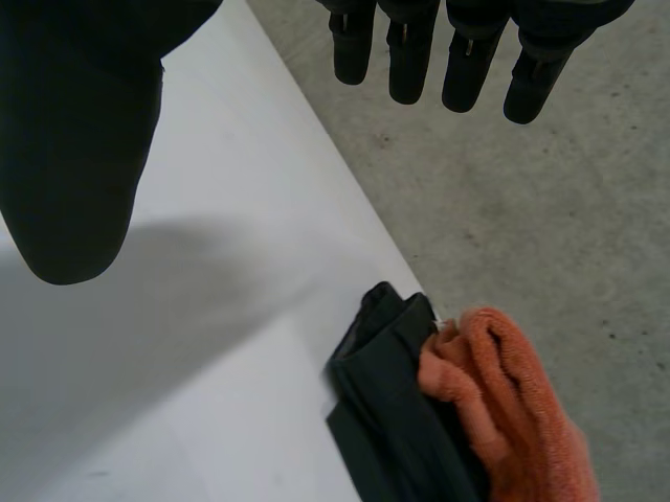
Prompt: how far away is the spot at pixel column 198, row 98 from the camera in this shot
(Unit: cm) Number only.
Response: 35.3

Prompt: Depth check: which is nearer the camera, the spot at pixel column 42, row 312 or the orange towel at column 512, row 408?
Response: spot at pixel column 42, row 312

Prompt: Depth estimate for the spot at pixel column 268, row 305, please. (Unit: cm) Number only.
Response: 28.4

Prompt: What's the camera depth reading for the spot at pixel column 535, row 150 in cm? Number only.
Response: 59.5

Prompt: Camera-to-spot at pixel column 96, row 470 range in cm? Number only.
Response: 14.5

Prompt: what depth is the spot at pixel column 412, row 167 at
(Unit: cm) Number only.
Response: 65.7

